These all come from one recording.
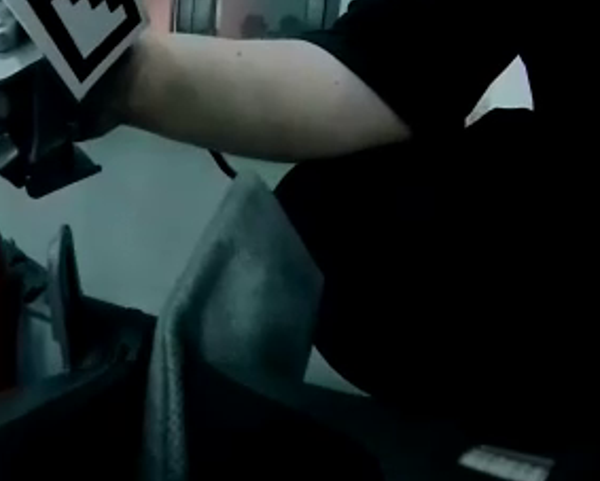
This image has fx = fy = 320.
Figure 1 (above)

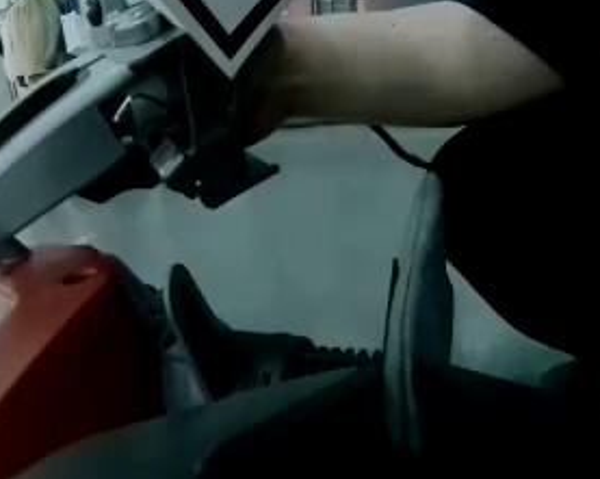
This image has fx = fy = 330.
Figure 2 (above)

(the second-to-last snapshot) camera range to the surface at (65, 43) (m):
0.096
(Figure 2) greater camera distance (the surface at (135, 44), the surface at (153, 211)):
surface at (153, 211)
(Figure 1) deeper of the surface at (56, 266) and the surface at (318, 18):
surface at (318, 18)
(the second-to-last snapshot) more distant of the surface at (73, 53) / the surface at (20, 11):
surface at (73, 53)
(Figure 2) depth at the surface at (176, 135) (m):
0.182
